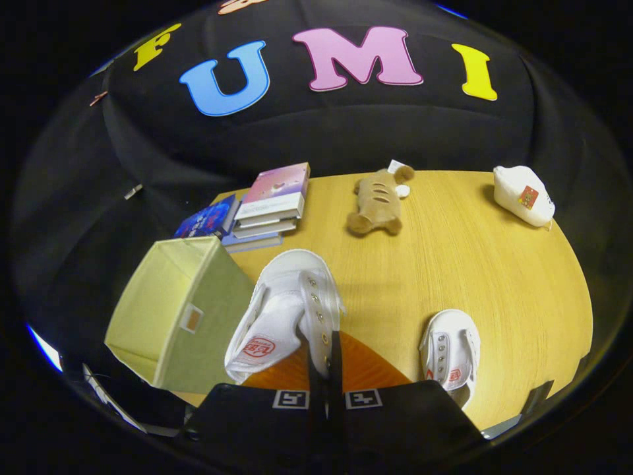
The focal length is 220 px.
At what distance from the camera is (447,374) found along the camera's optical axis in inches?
6.77

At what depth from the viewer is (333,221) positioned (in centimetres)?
52.9

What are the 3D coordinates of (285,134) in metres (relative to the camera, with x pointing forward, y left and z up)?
(0.640, 0.108, 0.394)

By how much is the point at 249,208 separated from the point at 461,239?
0.479m

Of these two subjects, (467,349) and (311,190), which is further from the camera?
(311,190)

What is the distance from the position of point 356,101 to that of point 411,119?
0.183 metres

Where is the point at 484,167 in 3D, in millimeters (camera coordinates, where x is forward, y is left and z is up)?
(592, -624, 312)

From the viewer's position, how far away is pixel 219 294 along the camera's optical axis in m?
0.290

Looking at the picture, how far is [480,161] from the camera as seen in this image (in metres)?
0.581

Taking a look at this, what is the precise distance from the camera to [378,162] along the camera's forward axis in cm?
67.7

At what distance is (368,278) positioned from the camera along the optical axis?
38.5cm

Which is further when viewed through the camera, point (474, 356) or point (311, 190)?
point (311, 190)

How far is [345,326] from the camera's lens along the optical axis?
328 mm

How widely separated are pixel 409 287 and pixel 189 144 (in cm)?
92.4

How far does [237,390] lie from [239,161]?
83.9 centimetres

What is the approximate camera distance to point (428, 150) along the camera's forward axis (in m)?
0.603

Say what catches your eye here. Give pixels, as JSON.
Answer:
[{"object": "white canvas shoe", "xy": [285, 313]}]

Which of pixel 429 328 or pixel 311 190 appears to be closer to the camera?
pixel 429 328
